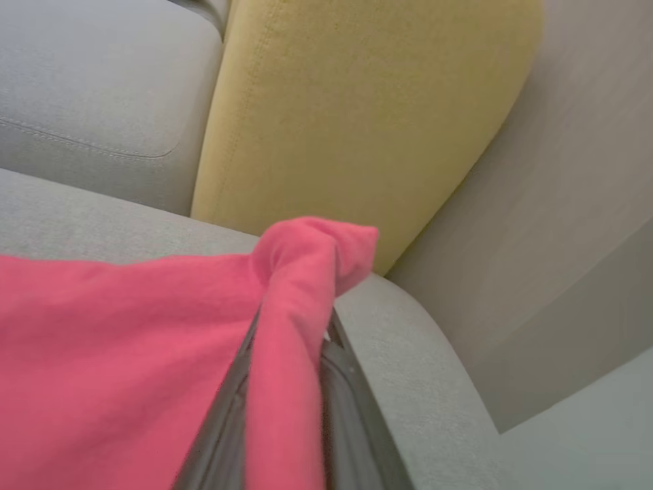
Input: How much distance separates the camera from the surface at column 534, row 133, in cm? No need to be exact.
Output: 39 cm
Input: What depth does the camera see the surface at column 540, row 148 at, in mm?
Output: 381 mm
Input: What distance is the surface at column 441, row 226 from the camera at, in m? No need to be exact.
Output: 0.47 m
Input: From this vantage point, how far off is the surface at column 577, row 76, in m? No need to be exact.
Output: 0.37 m
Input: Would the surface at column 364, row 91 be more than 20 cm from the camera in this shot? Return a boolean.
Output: true
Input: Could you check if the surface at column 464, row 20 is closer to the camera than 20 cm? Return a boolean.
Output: false
